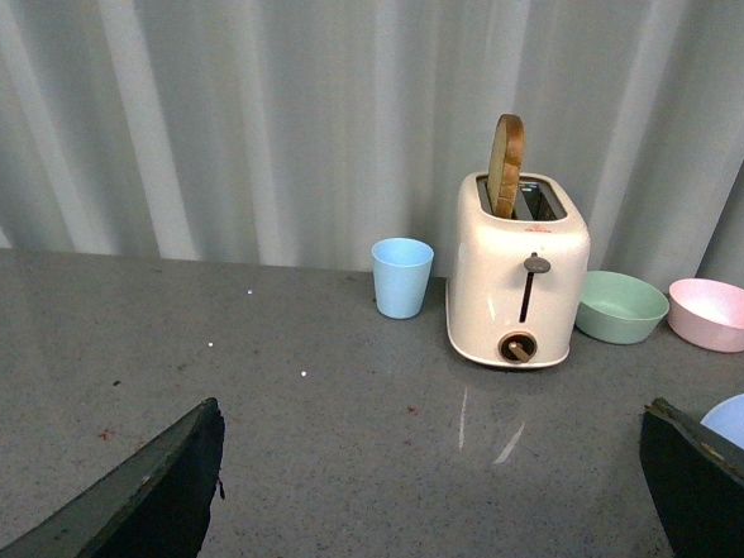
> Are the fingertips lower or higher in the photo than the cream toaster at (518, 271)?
Lower.
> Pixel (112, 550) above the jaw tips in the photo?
No.
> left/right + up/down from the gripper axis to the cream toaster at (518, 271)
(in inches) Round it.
Right: 5 in, then down: 6 in.
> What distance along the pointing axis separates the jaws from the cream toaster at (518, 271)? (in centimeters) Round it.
Roughly 37 cm.
